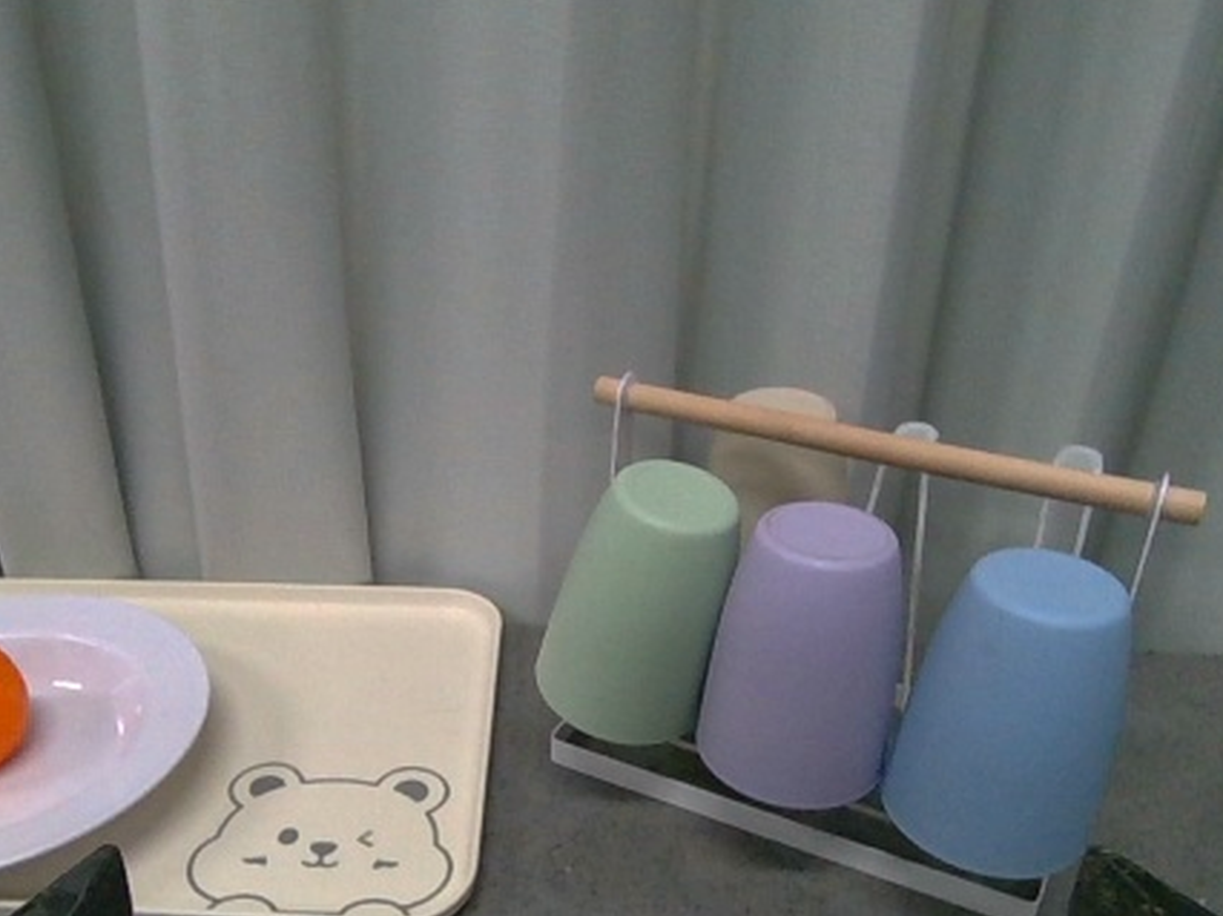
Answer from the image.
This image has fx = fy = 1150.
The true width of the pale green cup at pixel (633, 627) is 6.8 cm.
